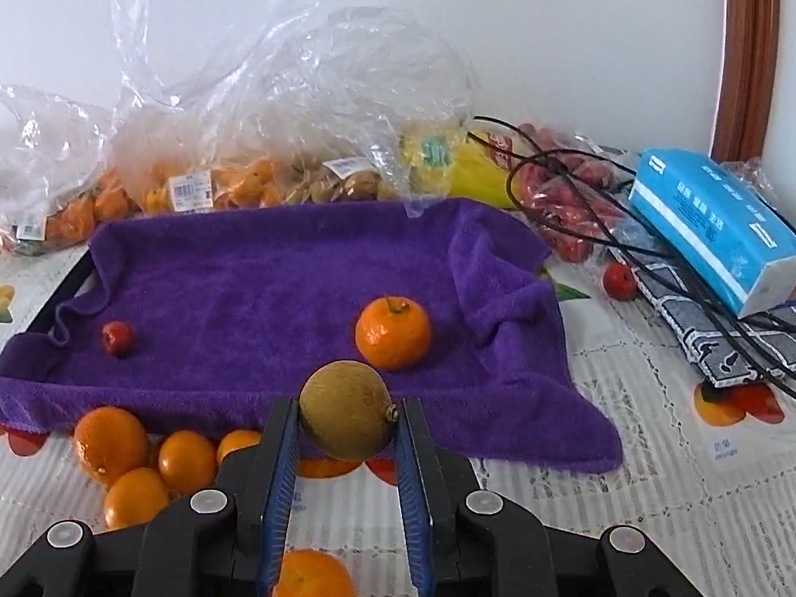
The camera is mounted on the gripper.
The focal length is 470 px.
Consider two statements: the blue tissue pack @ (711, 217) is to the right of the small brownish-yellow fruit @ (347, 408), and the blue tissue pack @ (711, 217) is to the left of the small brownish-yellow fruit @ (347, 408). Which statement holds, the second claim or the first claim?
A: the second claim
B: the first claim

B

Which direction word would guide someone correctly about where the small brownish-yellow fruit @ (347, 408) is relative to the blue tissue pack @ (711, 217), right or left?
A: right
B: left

B

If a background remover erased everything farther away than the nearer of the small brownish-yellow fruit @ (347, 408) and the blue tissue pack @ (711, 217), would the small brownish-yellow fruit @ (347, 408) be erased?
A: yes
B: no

B

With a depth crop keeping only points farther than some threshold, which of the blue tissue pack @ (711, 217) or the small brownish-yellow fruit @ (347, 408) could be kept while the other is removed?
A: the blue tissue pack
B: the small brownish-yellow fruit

A

